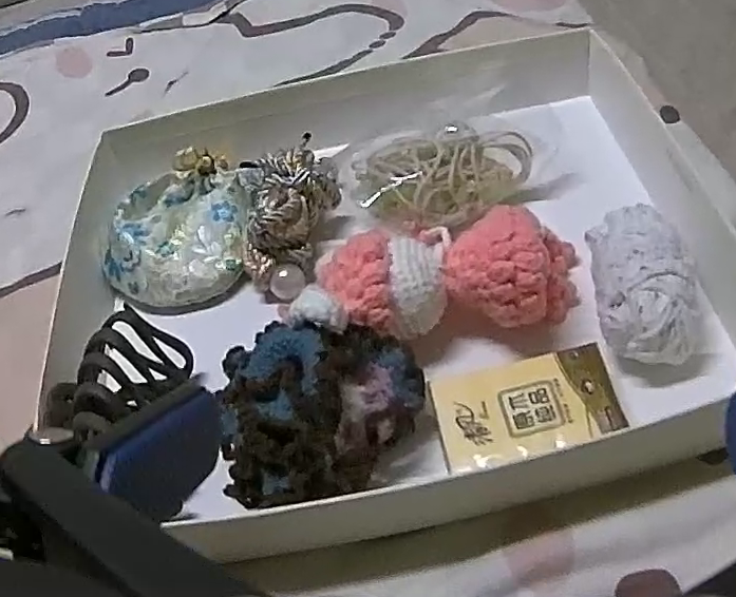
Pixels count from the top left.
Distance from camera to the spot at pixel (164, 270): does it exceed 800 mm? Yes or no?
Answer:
no
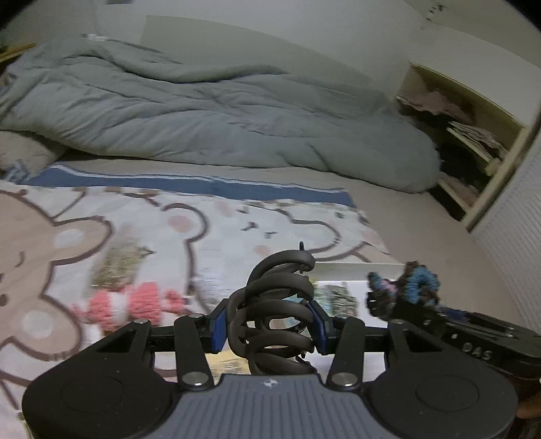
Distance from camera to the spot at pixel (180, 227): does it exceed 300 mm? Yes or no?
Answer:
yes
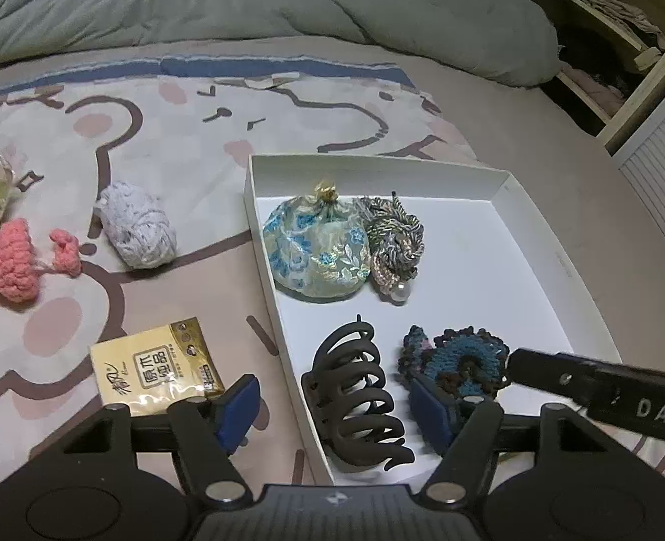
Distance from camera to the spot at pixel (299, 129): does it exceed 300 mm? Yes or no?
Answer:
yes
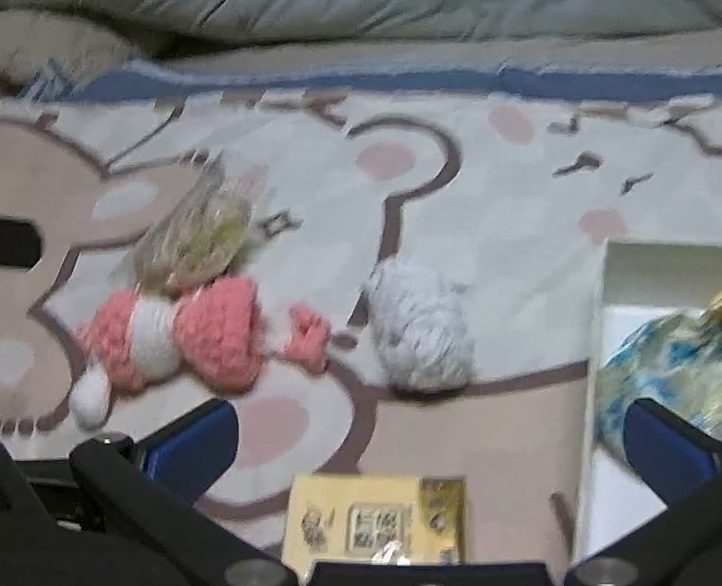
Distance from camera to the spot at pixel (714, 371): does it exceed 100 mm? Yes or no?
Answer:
yes
